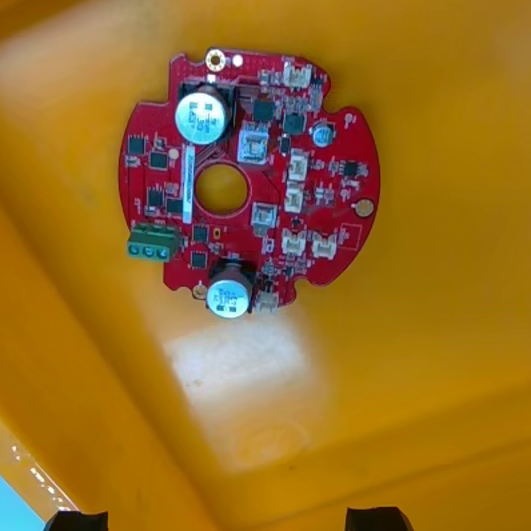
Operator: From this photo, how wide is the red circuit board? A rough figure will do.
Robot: approx. 9 cm
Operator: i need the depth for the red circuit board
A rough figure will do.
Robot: approx. 18 cm
